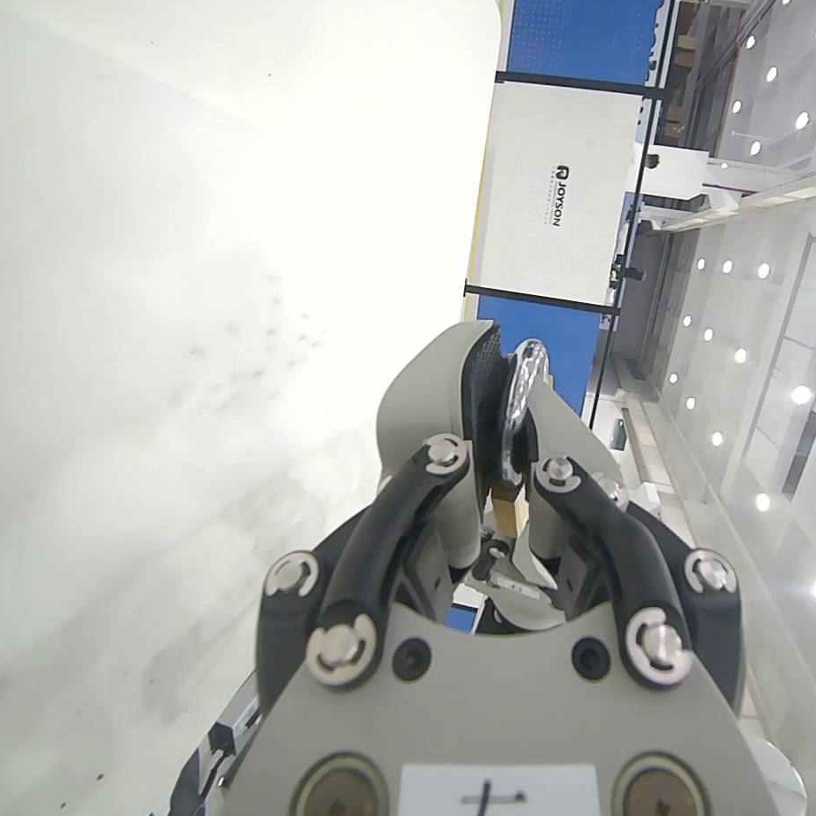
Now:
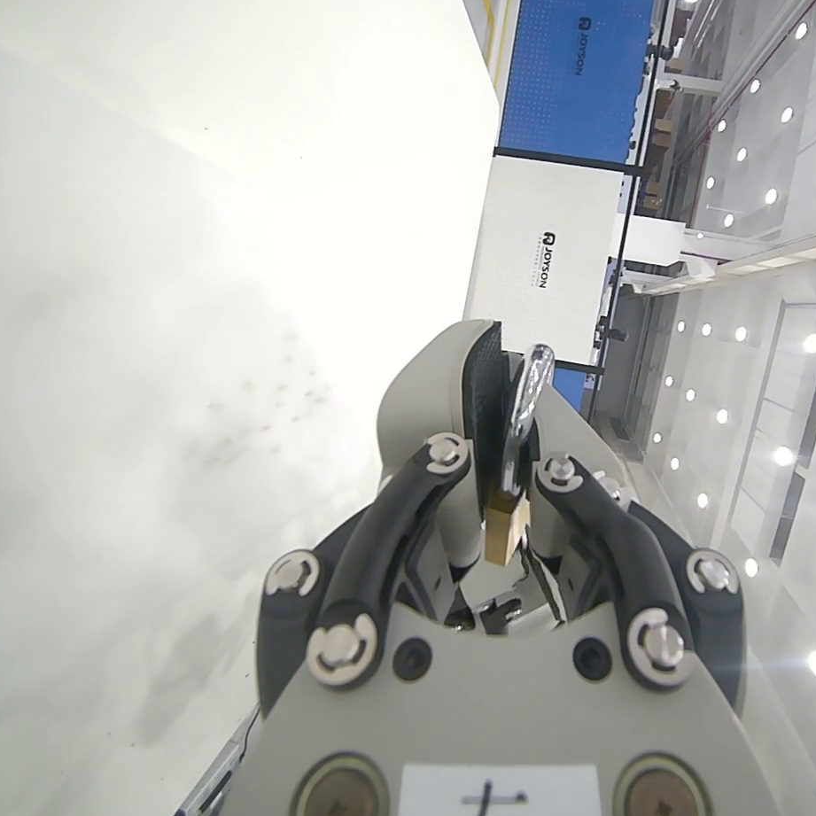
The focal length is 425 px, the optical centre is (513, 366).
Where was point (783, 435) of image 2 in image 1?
[802, 374]
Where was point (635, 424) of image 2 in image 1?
[651, 365]
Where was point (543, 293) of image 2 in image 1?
[557, 232]
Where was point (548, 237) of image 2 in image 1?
[562, 170]
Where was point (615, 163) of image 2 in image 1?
[633, 85]
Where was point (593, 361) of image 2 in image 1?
[609, 301]
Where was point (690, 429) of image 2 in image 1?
[707, 369]
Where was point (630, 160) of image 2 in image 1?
[650, 82]
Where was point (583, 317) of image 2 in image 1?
[599, 256]
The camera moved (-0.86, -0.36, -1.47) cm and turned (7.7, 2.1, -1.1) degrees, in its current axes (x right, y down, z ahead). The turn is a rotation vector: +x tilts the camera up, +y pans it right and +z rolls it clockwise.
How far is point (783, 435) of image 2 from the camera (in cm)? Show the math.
In image 1: (802, 374)
Lens distortion: small
With the camera's turn undone = (802, 374) rotated by (-7.7, -2.1, 1.1) degrees = (782, 436)
Disparity in x = 782 − 783 = -1 px, too small to triangulate
Depth ≈ 862.6 cm
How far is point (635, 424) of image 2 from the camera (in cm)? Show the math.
In image 1: (651, 365)
Lens distortion: small
With the camera's turn undone = (651, 365) rotated by (-7.7, -2.1, 1.1) degrees = (635, 425)
Disparity in y = 425 − 424 = 1 px, too small to triangulate
Depth ≈ 1187.6 cm
